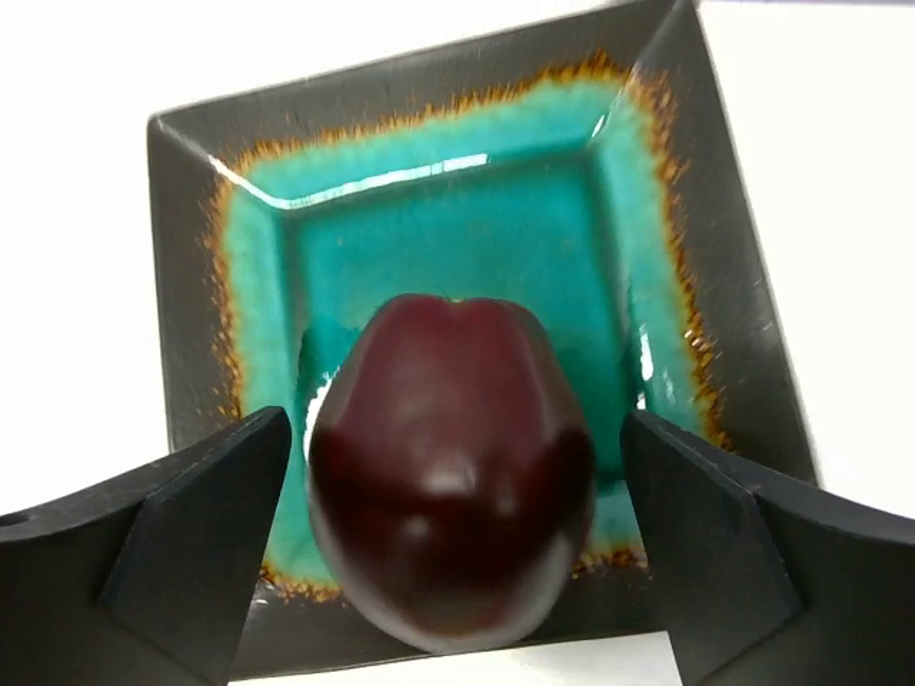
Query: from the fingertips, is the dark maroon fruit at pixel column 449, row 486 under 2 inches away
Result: yes
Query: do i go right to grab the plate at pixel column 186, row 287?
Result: no
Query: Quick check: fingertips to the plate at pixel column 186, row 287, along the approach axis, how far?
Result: 2.5 inches
